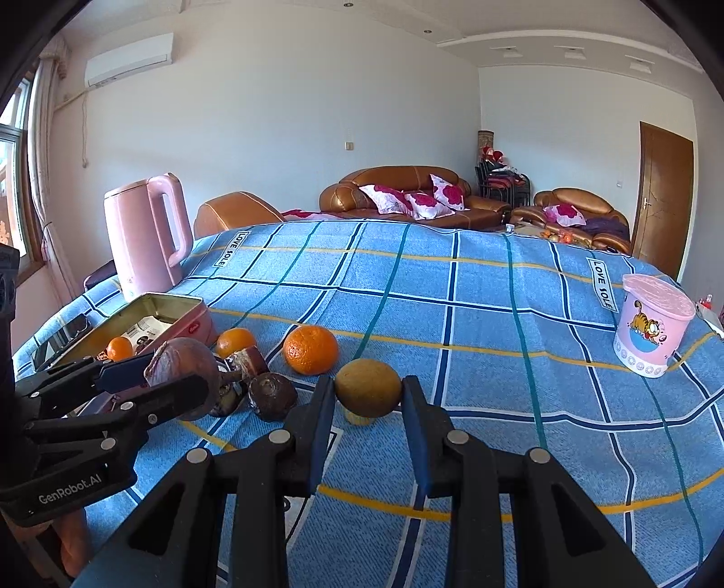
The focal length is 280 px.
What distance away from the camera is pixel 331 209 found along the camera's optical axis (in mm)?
2385

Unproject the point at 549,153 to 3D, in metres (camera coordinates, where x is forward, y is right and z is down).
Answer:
(2.793, 2.589, -2.220)

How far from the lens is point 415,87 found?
8.432 feet

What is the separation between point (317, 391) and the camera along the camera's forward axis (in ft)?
0.341

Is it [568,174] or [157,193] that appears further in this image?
[568,174]

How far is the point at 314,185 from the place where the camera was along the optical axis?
8.044 ft

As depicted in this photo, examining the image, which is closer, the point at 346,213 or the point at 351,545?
the point at 351,545

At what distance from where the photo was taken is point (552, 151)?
2.745m

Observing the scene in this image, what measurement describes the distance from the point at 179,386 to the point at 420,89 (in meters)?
3.864

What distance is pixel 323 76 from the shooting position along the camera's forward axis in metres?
1.966

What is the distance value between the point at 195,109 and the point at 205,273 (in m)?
2.198

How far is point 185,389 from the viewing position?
4.38 inches

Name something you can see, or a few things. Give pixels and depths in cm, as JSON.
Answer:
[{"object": "yellow-brown fruit", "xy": [368, 392], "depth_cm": 10.9}]

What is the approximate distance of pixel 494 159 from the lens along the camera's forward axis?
3210 mm

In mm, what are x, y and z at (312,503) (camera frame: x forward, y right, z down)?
(132, -31, 111)

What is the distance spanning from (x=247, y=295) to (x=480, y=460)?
36.3cm

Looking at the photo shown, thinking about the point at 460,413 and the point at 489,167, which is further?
the point at 489,167

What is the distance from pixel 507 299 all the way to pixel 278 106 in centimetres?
260.2
